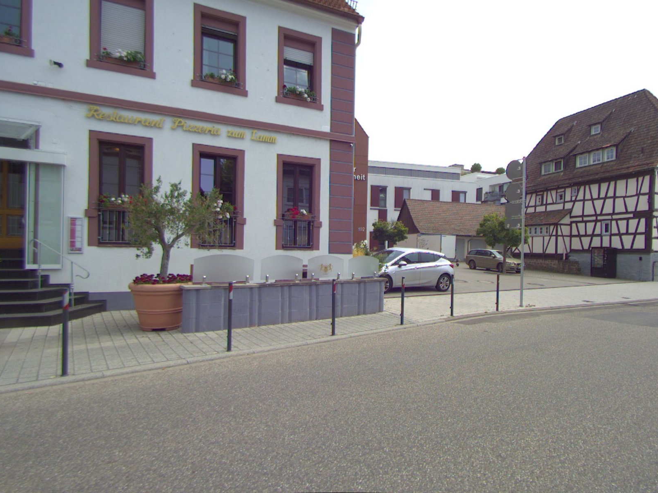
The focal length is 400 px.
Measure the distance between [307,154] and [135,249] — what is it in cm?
497

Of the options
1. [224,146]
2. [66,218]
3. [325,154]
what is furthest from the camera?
[325,154]

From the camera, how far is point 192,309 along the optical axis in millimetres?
7345

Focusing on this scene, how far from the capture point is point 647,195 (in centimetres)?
2367

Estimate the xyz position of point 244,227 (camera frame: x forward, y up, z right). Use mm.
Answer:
(10588, 470, -2172)

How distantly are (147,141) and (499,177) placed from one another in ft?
228

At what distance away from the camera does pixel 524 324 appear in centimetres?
819

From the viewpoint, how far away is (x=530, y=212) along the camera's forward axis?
31.5 metres

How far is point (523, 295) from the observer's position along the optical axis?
13.4 meters

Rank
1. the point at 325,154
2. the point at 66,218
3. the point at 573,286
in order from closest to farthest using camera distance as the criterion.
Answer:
the point at 66,218
the point at 325,154
the point at 573,286

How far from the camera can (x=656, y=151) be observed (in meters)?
23.8

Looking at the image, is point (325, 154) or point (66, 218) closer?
point (66, 218)

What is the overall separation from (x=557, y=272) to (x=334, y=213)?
60.9 ft

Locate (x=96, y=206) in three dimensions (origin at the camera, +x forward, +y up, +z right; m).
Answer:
(9.39, 0.88, -5.27)

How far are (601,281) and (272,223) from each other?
672 inches

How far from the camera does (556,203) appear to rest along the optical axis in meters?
30.0

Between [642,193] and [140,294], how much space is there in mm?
27777

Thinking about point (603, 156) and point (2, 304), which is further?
point (603, 156)

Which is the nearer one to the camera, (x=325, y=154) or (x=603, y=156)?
(x=325, y=154)

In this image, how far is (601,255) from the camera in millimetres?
25395

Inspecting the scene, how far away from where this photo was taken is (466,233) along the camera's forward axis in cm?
4120

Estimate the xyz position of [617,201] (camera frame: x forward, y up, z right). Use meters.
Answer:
(25.42, 2.78, 18.56)

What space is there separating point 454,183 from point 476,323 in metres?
50.4
